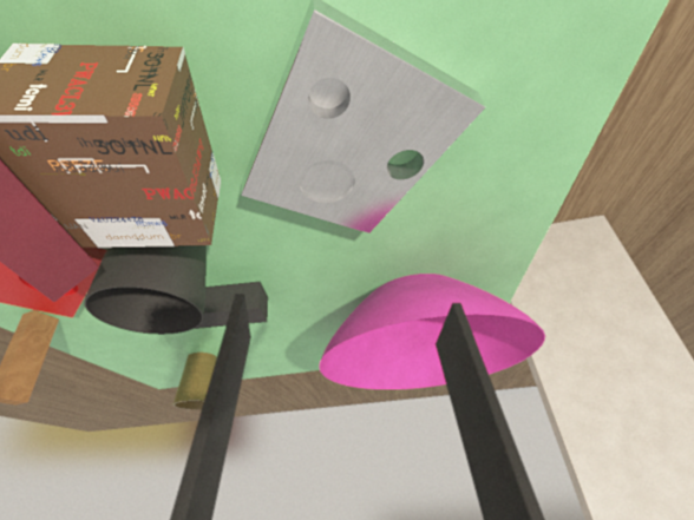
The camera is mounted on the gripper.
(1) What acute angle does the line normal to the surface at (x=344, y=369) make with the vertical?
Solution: ~59 degrees
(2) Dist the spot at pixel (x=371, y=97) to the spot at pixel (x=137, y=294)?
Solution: ~27.8 cm
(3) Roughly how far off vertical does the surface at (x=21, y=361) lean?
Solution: ~0 degrees
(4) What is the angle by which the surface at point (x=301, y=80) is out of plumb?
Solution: ~90 degrees
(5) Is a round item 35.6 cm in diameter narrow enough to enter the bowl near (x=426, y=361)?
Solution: no
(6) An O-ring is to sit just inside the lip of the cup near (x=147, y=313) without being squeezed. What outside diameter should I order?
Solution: ~8.9 cm
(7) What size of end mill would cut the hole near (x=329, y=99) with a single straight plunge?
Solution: ~2.5 cm
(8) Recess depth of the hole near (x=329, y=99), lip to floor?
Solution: ~1.1 cm
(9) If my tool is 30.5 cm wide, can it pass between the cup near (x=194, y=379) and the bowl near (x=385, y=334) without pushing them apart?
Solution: no
